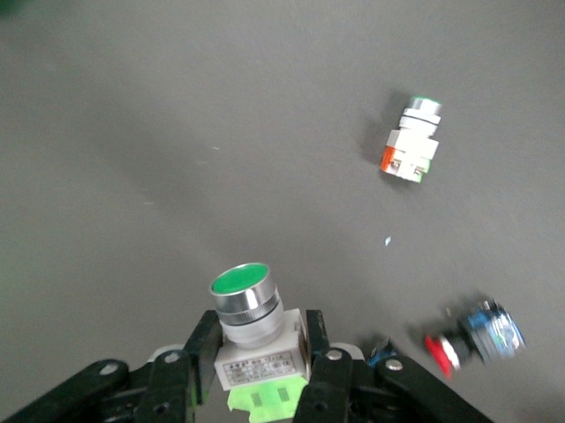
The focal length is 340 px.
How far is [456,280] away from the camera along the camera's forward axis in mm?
319

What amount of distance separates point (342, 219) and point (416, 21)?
0.562 ft

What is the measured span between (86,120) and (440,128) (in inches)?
12.30

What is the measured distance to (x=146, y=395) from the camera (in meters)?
0.090

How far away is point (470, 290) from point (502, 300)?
0.106 feet

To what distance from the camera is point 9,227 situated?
0.346 meters

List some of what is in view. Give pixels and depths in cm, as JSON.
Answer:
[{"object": "green button", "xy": [248, 304], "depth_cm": 13.4}]

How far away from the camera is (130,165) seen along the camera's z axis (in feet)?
1.042

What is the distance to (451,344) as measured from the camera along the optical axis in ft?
1.021

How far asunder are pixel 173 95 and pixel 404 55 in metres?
0.197

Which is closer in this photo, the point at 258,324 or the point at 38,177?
the point at 258,324

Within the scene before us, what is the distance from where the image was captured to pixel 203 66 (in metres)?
0.290

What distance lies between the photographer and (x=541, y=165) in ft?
0.937

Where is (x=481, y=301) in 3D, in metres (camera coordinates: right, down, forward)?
(0.186, 0.082, 0.322)

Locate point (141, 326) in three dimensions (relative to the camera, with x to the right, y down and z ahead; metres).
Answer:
(-0.154, 0.119, 0.364)

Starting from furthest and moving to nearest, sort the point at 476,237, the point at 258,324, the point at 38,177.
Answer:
1. the point at 38,177
2. the point at 476,237
3. the point at 258,324

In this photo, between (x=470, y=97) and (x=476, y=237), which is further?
(x=476, y=237)

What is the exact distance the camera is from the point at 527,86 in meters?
0.271
